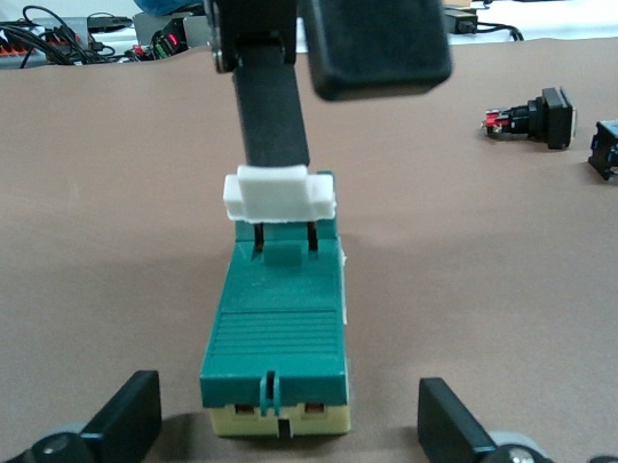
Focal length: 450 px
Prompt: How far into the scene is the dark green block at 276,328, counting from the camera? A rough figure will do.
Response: I'd estimate 14 centimeters.

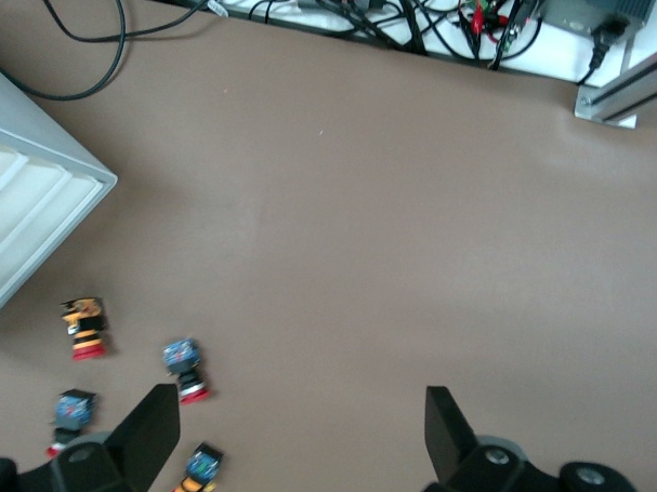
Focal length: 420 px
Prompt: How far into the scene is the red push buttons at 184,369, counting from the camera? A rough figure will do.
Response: I'd estimate 52 centimeters.

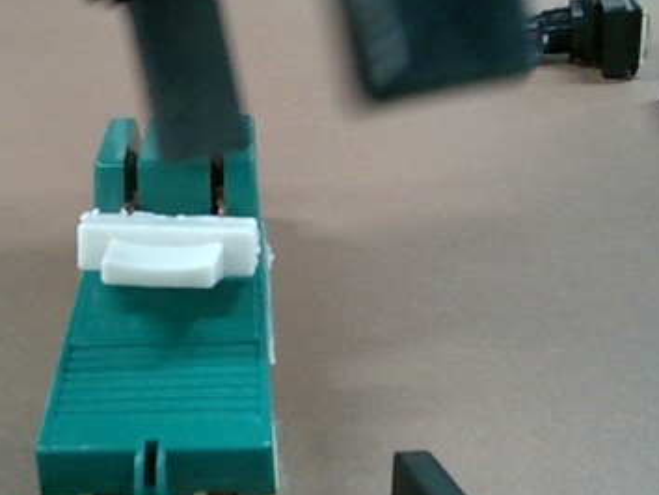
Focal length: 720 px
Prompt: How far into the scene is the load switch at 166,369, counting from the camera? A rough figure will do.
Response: I'd estimate 14 centimeters.

